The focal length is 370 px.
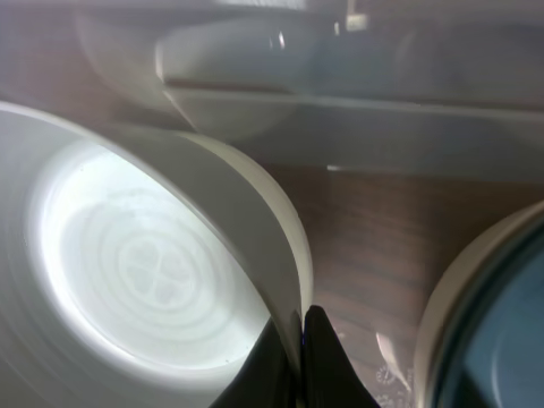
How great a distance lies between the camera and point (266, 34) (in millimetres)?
207

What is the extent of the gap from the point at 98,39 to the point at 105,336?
0.571ft

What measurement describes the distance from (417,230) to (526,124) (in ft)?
0.261

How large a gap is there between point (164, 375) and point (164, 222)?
0.059 m

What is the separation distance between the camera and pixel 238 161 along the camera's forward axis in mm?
205

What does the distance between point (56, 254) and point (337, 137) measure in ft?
0.458

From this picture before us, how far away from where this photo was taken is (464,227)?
0.606 feet

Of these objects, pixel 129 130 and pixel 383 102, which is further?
pixel 129 130

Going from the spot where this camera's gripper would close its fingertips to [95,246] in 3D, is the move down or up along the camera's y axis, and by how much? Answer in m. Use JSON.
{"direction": "up", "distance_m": 0.020}

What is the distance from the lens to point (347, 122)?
197 mm

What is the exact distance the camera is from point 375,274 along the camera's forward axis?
7.50 inches

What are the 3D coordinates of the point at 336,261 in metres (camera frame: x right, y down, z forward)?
(0.034, 0.030, 0.194)

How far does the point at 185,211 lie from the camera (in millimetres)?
118

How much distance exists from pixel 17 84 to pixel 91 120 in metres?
0.055

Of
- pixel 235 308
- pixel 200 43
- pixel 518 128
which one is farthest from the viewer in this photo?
pixel 200 43

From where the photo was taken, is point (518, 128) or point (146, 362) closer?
point (146, 362)

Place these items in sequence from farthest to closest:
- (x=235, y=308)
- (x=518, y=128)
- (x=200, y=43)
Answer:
(x=200, y=43), (x=518, y=128), (x=235, y=308)

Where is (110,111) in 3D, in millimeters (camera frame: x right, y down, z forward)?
(-94, -54, 220)

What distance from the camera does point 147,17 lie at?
21.8 centimetres

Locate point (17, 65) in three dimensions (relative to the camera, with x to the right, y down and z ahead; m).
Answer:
(-0.154, -0.084, 0.231)

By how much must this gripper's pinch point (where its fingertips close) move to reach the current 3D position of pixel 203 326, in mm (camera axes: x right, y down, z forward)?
(-29, 8, 33)

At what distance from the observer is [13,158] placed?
0.382 feet

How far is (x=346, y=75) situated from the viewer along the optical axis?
0.651 ft

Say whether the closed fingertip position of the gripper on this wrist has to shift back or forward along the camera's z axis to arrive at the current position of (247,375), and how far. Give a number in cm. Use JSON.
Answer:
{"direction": "back", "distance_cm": 3.0}

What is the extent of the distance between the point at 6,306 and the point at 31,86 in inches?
5.99

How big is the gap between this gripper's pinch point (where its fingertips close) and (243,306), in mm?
31
